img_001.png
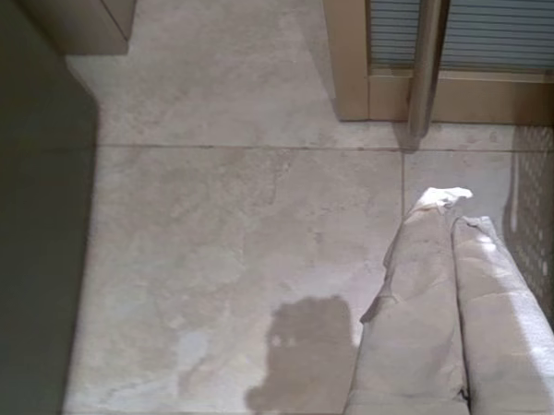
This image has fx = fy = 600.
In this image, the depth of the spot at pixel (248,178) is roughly 851 mm.
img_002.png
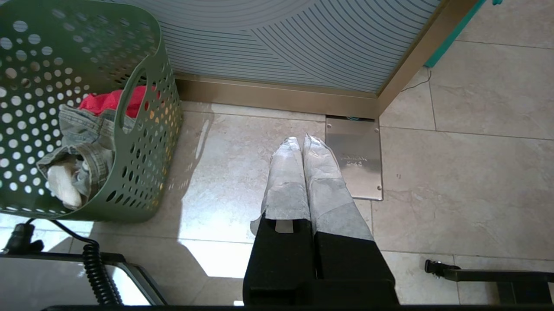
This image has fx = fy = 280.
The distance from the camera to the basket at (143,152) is 491 mm.
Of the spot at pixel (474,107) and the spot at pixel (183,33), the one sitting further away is the spot at pixel (474,107).
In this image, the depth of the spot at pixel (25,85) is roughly 528 mm.
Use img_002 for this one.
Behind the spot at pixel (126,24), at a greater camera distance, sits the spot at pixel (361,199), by 192 mm.
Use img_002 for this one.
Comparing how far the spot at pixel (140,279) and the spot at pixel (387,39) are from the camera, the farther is the spot at pixel (387,39).
